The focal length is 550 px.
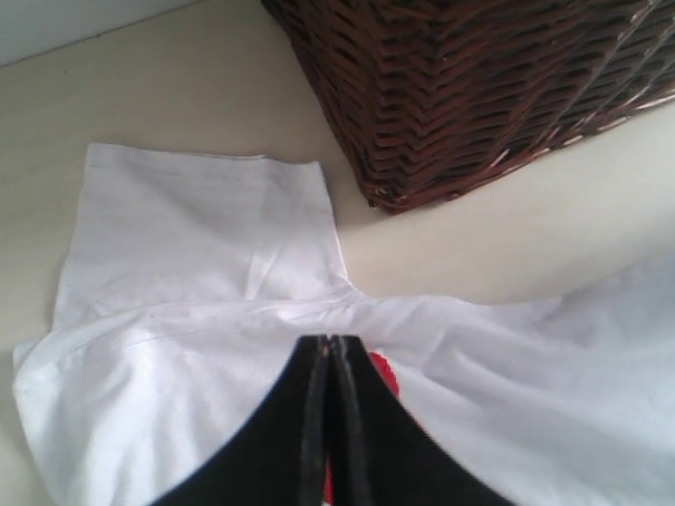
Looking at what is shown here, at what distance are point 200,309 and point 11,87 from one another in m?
0.24

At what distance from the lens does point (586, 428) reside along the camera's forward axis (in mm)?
290

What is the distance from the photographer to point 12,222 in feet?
1.21

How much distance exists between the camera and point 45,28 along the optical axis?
400mm

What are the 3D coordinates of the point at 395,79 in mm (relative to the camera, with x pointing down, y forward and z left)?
(-73, 230, -25)

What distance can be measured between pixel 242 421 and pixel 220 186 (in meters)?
0.16

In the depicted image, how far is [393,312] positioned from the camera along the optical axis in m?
0.33

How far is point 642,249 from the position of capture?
0.34 metres

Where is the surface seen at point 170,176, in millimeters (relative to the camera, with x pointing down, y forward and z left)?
(-54, 381, 117)

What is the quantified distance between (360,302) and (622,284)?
153 mm

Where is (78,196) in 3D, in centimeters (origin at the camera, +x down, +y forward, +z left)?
(-3.9, 37.8, 17.9)

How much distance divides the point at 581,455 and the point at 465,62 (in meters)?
0.20

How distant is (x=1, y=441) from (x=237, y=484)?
31.7 cm

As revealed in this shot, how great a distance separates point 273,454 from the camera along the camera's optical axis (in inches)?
2.89

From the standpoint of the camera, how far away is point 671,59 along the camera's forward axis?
0.997 feet

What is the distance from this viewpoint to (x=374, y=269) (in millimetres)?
346

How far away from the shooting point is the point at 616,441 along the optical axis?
0.29 meters

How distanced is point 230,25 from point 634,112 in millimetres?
300
